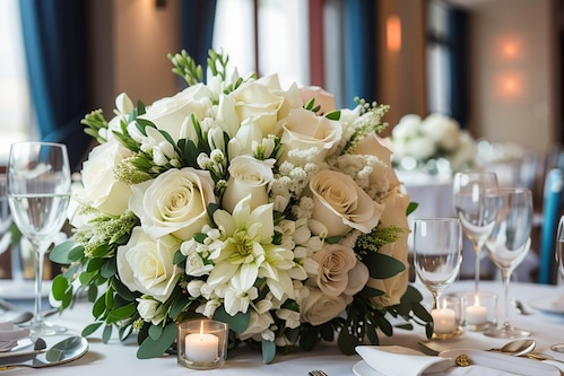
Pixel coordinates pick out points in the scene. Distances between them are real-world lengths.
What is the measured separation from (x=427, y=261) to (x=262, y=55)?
20.8 feet

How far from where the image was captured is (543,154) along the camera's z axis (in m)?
13.4

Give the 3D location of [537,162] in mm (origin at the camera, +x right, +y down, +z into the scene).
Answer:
(2772, -282, 9112)

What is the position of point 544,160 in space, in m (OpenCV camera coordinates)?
(3.13, -0.32, 10.03)

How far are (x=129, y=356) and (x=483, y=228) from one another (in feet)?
2.25

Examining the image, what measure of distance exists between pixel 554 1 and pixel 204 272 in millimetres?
14298

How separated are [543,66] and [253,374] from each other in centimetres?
1408

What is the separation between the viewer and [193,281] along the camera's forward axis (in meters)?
1.15

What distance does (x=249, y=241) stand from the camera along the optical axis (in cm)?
114

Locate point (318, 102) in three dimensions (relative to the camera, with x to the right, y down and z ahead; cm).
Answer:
(6, -14, 136)

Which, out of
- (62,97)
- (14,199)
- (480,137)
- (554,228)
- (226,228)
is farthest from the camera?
(480,137)

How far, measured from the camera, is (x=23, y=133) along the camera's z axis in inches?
186

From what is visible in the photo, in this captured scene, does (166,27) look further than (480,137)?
No

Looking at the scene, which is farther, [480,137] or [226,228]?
[480,137]

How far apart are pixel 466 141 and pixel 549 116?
9.78 metres

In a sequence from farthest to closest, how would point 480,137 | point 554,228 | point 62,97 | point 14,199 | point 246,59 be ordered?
point 480,137
point 246,59
point 62,97
point 554,228
point 14,199

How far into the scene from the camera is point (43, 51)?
15.1 feet

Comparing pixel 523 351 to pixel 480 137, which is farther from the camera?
pixel 480 137

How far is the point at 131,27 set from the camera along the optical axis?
5.18 meters

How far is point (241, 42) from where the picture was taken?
703 cm

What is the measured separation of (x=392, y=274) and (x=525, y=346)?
23 centimetres

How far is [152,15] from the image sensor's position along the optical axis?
5.36 metres

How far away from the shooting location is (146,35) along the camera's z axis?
209 inches
